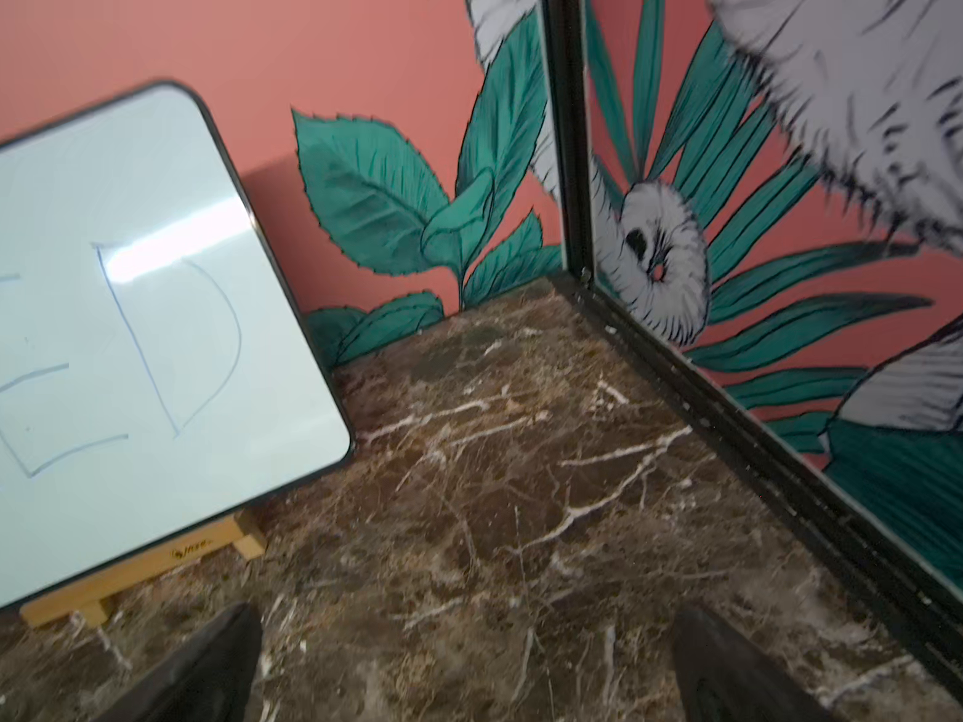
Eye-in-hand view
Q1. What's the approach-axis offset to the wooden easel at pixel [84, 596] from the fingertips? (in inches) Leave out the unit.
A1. 7.1

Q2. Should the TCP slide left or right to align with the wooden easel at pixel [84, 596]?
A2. left

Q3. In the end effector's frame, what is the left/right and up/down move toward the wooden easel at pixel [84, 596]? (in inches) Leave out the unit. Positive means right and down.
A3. (-13.2, 9.1)

